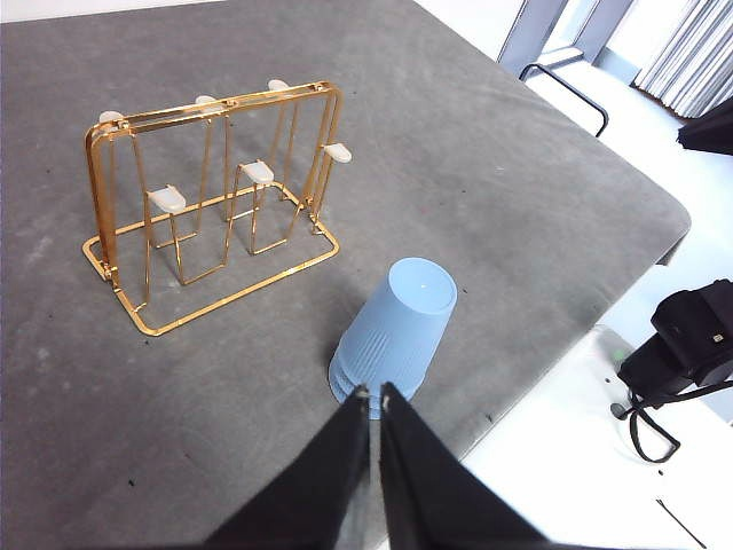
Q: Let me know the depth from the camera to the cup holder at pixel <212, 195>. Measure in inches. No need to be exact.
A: about 24 inches
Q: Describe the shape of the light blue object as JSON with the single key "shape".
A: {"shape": "tapered cylinder"}
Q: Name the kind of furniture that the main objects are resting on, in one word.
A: Table
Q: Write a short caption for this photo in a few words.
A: Blue cup beside a gold wire rack
